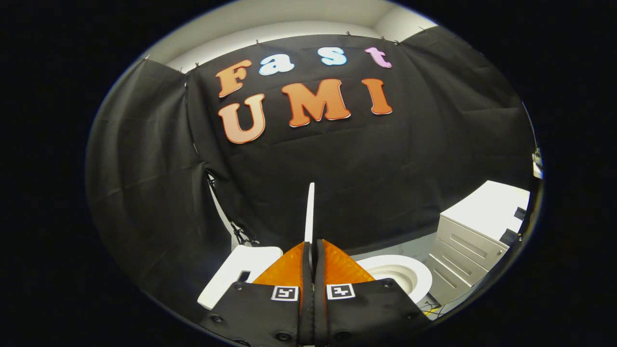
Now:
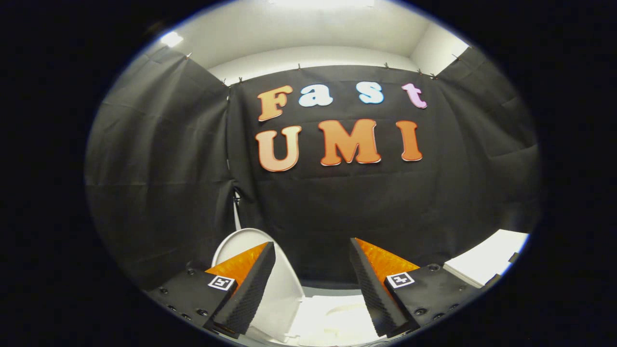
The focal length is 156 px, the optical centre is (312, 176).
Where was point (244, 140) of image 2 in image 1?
[207, 119]
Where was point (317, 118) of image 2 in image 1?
[280, 84]
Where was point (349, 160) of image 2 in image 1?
[318, 118]
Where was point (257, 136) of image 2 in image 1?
[220, 112]
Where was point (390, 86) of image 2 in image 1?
[352, 49]
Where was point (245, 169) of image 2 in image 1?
[213, 148]
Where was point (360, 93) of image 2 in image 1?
[322, 57]
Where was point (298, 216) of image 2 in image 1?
[277, 184]
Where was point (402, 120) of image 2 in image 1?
[368, 78]
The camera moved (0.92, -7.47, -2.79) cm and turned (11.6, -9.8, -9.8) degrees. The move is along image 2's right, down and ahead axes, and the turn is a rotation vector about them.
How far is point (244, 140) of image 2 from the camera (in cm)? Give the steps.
In image 1: (207, 119)
Lens distortion: too large to triangulate
Estimated depth ≈ 112.5 cm
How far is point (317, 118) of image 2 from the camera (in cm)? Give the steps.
In image 1: (280, 84)
Lens distortion: too large to triangulate
Estimated depth ≈ 101.4 cm
